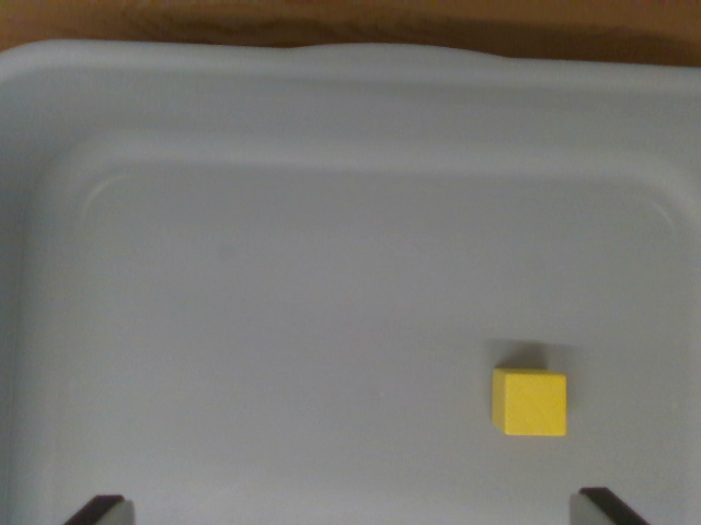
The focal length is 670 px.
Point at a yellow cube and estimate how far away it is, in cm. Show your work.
Position in the image: (529, 403)
Edges: (492, 402), (566, 402)
Apparent size = 566 - 492 = 74 px
Real size ≈ 5.4 cm
Depth = focal length × real size / apparent size = 670 × 5.4 / 74 = 48.9 cm
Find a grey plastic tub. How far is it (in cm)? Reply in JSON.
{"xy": [329, 120], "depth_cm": 52.6}
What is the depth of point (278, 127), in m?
0.525
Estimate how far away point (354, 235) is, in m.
0.527
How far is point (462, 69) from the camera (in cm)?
44.5
